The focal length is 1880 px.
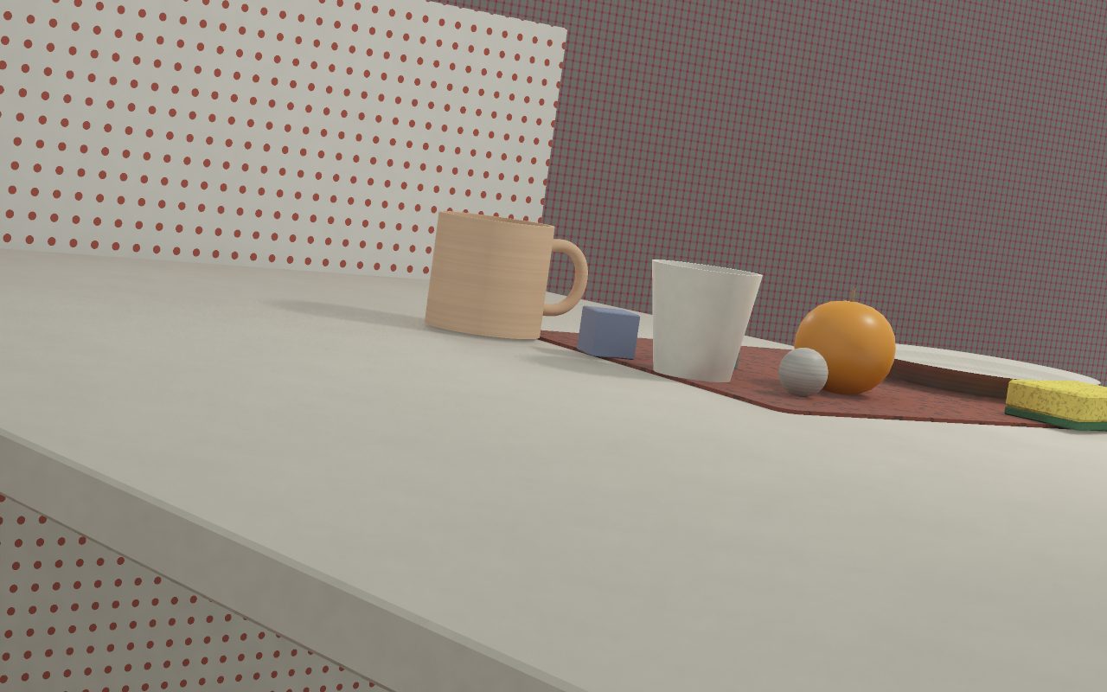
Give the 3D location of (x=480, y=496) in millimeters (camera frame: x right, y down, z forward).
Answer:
(-31, 63, 788)

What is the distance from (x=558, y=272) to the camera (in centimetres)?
547.5

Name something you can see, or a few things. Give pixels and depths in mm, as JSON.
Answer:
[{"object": "plate", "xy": [969, 364], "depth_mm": 1622}, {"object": "sponge", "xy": [1059, 403], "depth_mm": 1344}]

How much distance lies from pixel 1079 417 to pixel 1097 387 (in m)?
0.080

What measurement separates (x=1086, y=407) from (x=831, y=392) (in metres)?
0.179

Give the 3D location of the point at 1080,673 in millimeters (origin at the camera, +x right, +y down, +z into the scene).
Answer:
(175, 108, 623)

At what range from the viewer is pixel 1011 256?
6411mm

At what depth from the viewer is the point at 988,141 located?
20.583 ft

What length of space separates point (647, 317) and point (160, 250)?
47.0 cm

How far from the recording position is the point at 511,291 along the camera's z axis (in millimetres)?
1425

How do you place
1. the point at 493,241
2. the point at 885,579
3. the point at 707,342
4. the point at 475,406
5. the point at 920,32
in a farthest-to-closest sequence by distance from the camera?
the point at 920,32, the point at 493,241, the point at 707,342, the point at 475,406, the point at 885,579

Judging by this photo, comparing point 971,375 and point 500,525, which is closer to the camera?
point 500,525

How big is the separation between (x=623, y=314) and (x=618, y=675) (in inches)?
33.63

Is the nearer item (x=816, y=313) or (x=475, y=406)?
(x=475, y=406)

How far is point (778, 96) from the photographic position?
5790 millimetres

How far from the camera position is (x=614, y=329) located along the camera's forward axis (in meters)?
1.388

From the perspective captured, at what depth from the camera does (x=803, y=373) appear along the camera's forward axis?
1287 millimetres

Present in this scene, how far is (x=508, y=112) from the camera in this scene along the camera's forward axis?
1975mm
